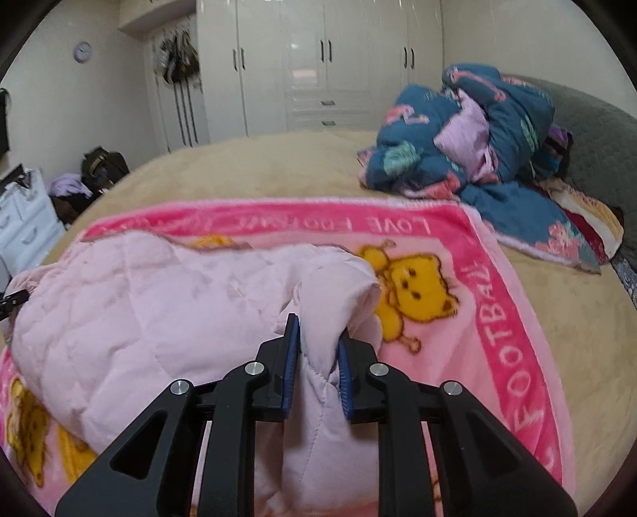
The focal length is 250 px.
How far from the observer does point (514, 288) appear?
30.0 centimetres

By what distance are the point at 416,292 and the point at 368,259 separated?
93 millimetres

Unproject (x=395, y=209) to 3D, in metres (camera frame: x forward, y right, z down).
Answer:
(0.495, 0.168, -0.110)

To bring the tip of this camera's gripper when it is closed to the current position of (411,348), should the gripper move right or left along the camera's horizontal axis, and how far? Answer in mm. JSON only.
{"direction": "right", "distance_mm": 108}

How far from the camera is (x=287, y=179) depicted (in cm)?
69.6

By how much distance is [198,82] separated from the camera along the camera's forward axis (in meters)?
1.963

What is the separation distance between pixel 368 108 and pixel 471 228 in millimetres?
2131

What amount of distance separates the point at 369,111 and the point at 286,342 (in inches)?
98.42

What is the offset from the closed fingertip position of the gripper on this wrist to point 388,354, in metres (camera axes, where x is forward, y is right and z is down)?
(0.122, 0.080, 0.069)

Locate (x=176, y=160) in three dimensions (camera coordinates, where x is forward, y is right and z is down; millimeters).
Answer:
(1044, -732, -523)

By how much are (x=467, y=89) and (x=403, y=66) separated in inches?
68.37

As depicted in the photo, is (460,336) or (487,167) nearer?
(460,336)

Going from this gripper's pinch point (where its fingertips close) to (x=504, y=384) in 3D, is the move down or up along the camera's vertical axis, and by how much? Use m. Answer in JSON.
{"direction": "down", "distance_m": 0.107}

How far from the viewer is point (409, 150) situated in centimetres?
53.4

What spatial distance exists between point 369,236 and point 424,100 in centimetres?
59.3

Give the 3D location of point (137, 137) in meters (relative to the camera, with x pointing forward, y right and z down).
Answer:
(2.051, -2.145, -1.488)

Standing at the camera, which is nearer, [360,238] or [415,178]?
[360,238]

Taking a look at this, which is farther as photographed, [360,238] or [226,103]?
[226,103]

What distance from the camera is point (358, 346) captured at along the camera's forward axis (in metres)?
0.092

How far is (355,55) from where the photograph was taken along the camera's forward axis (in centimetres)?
163.2

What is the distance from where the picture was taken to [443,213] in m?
0.473

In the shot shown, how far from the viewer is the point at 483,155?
1.763 ft

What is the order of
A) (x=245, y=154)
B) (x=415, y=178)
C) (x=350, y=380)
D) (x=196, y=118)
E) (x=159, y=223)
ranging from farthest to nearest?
(x=196, y=118), (x=245, y=154), (x=415, y=178), (x=159, y=223), (x=350, y=380)

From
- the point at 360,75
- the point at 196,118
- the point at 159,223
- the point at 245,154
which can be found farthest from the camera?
the point at 196,118

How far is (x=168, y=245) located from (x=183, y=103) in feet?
9.895

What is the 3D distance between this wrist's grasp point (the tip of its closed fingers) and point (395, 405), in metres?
0.075

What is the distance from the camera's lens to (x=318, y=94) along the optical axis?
190.5cm
